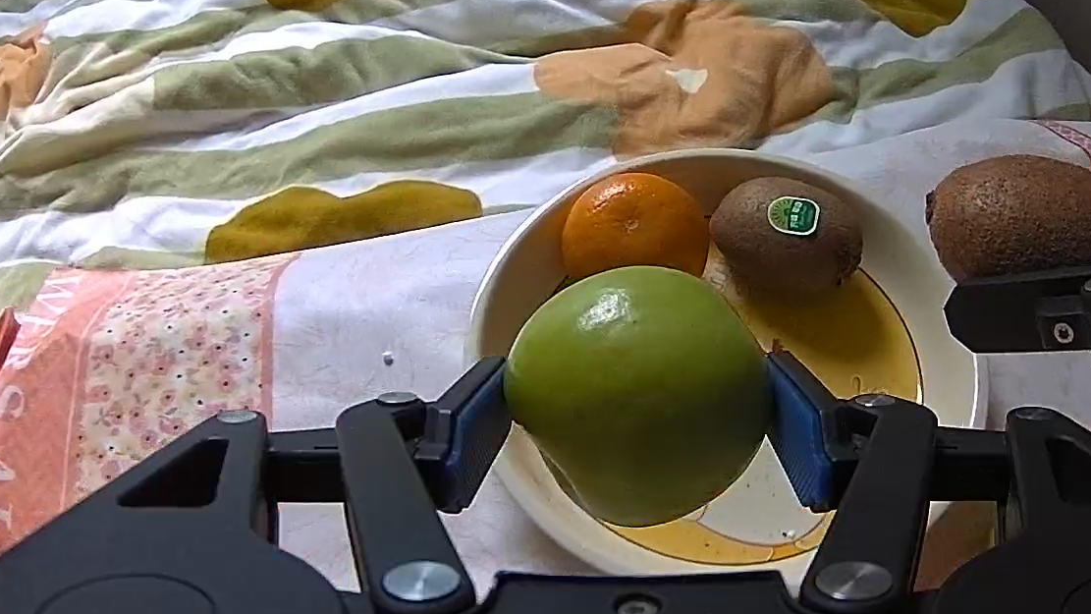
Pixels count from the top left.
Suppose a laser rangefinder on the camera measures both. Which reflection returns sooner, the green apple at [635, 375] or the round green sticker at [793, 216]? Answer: the green apple
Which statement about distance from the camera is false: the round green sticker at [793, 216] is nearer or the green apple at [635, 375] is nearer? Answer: the round green sticker is nearer
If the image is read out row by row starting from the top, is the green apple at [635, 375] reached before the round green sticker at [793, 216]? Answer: no
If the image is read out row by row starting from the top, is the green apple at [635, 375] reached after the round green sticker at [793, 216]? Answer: yes
